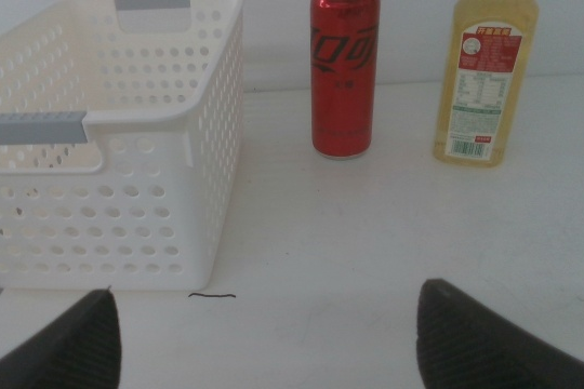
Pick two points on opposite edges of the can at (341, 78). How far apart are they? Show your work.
Actual span ~ 5.3 cm
Opposite edges: (312, 78), (374, 78)
Apparent span = 374 - 312 = 62 px
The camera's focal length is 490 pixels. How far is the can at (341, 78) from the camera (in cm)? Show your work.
Distance from the camera = focal length * actual span / apparent span = 490 * 5.3 / 62 = 41.9 cm
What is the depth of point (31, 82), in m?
0.406
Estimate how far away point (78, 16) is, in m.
0.479
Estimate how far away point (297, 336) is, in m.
0.301
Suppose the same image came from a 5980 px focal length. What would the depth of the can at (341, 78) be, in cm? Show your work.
Distance from the camera = focal length * actual span / apparent span = 5980 * 5.3 / 62 = 511.2 cm
